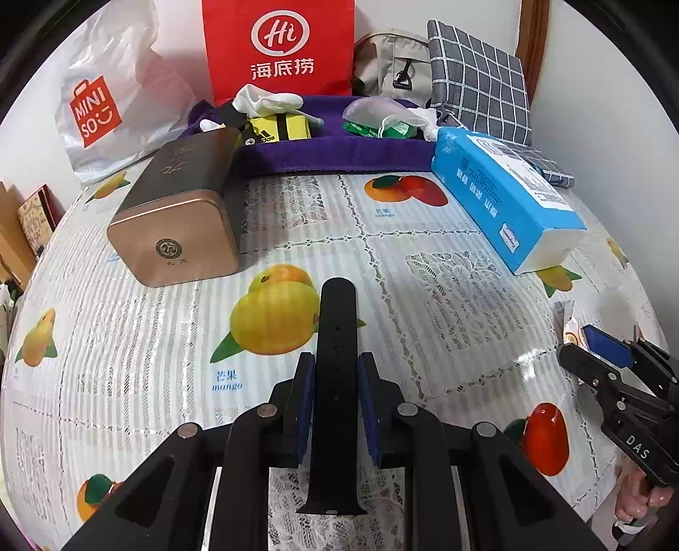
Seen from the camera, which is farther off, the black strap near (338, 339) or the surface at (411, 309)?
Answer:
The surface at (411, 309).
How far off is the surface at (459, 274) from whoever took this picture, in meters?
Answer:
0.172 meters.
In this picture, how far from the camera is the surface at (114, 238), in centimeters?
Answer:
11.4 centimeters.
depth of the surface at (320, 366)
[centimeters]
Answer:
12.0 centimeters.
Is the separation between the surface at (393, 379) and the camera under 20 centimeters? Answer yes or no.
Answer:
Yes.
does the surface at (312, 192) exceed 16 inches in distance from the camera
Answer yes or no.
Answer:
No.
